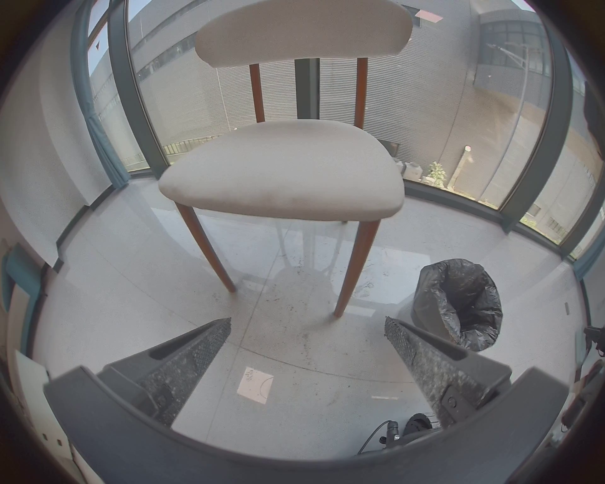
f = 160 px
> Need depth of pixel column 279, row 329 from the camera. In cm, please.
47.1
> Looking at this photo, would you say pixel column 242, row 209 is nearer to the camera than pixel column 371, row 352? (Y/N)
Y
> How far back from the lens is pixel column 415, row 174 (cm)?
84.9
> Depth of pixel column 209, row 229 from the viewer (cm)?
76.5
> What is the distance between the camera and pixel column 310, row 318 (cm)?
49.1
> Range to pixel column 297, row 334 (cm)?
46.1
